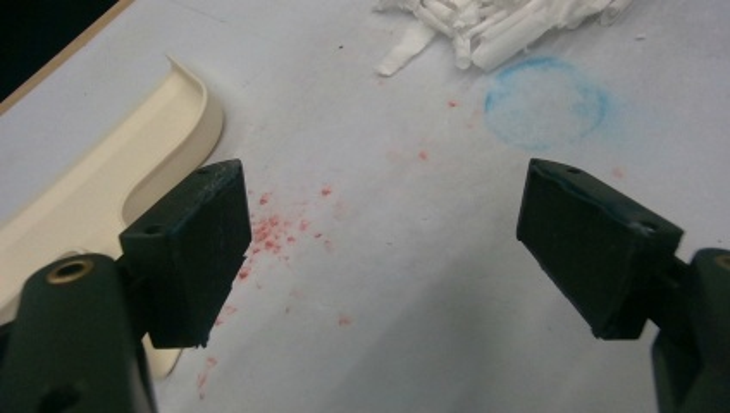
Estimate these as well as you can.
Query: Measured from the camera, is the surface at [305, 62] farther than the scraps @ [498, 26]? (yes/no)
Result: yes
